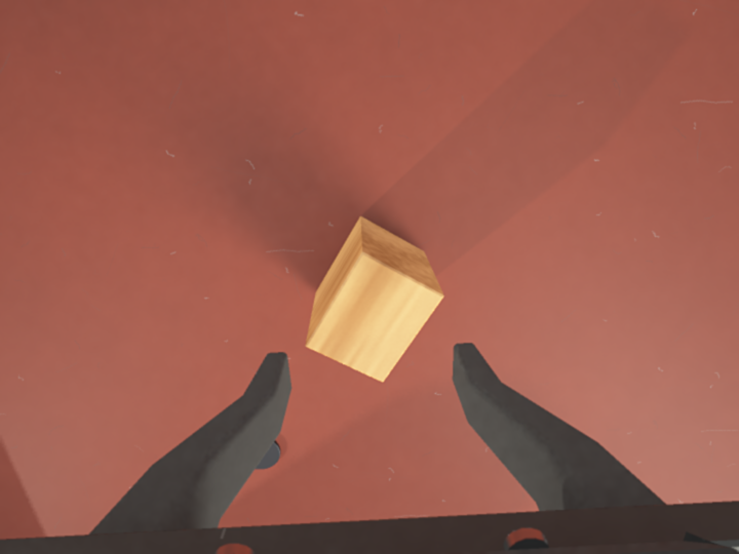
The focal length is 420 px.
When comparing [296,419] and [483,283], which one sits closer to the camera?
[483,283]

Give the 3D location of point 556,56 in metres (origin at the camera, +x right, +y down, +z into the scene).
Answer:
(0.059, -0.070, 0.133)

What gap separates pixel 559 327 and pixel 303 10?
0.483 feet

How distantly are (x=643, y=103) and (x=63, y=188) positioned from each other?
0.197m

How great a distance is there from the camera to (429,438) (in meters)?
0.192

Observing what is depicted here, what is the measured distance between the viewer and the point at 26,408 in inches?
7.04

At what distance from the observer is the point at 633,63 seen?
0.135 m

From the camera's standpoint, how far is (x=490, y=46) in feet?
0.432

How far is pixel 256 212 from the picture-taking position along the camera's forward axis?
0.491 ft

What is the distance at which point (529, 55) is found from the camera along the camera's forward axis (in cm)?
13.3

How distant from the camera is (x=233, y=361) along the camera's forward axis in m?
0.173

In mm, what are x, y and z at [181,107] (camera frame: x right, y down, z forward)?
(-60, -55, 135)

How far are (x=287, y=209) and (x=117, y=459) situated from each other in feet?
0.468

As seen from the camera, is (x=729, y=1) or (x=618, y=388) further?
(x=618, y=388)

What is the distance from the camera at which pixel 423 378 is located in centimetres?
17.9

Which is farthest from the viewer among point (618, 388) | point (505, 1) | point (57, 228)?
point (618, 388)

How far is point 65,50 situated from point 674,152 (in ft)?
0.659
